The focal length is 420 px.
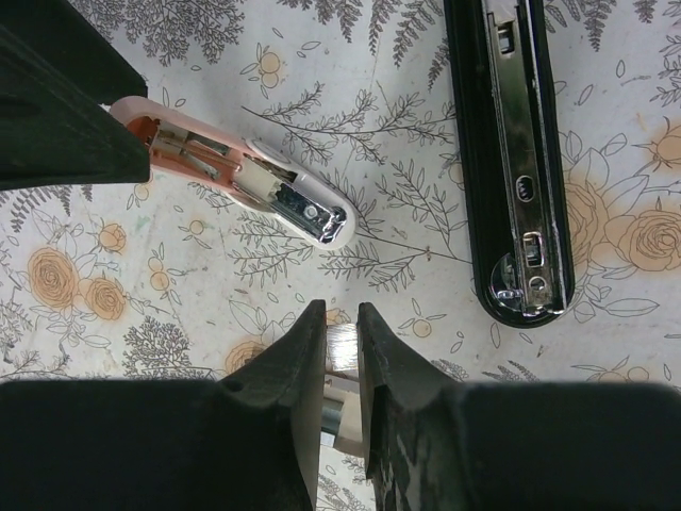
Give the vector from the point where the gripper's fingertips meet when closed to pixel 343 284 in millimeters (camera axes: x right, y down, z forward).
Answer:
(0, -6, 65)

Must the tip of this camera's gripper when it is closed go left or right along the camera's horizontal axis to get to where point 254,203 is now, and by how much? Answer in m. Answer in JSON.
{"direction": "left", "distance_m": 0.042}

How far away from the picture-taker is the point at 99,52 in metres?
0.167

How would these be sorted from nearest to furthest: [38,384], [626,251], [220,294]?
[38,384], [626,251], [220,294]

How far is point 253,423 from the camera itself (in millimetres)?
44

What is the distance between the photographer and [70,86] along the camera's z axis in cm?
11.8

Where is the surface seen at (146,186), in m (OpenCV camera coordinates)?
(-0.111, -0.041, 0.232)

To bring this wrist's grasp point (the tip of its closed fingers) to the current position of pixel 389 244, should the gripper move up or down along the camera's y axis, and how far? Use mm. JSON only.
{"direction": "up", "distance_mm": 26}

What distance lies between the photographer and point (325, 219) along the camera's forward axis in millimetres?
196

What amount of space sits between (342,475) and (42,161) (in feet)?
0.685

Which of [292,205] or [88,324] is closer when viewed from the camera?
[292,205]

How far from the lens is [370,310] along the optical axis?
130mm

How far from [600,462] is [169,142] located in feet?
0.564

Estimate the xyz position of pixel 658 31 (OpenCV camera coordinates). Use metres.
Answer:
(0.123, -0.090, 0.161)

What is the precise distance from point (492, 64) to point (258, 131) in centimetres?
11.4

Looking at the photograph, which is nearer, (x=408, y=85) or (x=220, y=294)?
(x=408, y=85)

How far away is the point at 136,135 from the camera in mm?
151

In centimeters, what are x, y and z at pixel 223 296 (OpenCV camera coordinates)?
(-6.7, 2.0, 23.3)

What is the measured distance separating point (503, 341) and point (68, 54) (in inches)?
8.84

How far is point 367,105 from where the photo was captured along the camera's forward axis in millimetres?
194

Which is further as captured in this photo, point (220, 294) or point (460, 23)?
point (220, 294)

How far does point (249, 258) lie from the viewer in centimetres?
22.5

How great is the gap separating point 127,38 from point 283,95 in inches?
3.70

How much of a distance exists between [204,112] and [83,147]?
9.7cm

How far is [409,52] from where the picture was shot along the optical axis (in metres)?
0.185

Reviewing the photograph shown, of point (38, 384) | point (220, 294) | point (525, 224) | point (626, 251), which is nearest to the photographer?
point (38, 384)

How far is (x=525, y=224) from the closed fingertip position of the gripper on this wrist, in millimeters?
77
